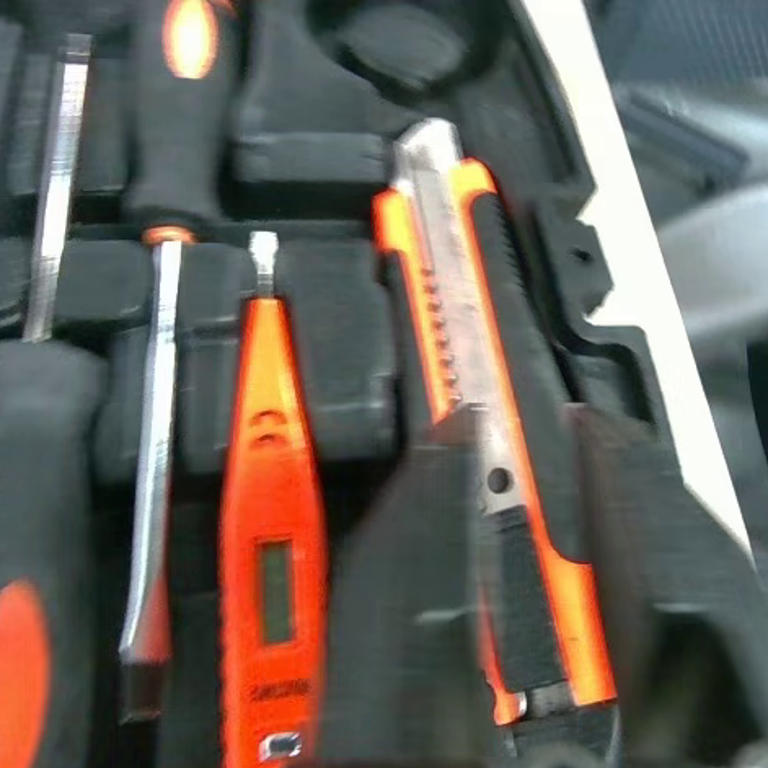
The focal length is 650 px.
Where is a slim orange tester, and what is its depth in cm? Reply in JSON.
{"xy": [266, 537], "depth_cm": 11.2}
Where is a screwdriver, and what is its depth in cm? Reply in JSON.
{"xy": [154, 472], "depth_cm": 11.6}
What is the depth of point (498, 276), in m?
0.14
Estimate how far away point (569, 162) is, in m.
0.16
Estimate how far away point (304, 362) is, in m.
0.13
